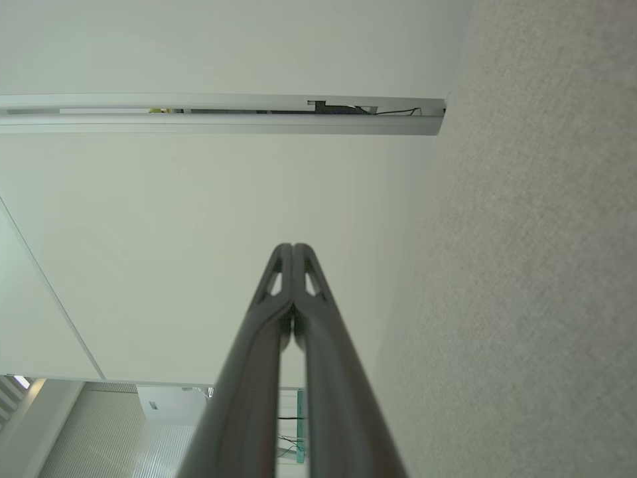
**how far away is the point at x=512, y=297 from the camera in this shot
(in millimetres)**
210 mm

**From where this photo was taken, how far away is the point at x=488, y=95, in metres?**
0.248 m

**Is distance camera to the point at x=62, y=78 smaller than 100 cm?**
yes

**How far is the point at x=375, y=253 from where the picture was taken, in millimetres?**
836 mm

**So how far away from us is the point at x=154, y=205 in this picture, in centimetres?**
74.8 cm

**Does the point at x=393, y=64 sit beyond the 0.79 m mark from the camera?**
no

